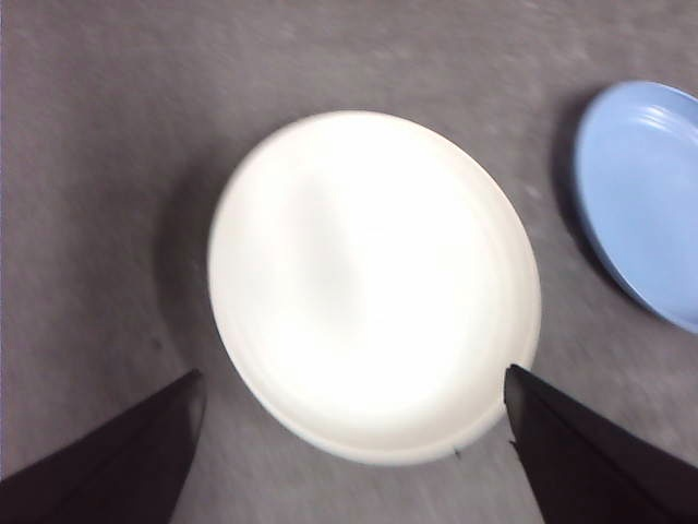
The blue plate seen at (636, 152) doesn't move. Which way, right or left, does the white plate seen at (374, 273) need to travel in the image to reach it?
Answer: right
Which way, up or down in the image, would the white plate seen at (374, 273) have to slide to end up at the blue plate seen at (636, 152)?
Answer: up
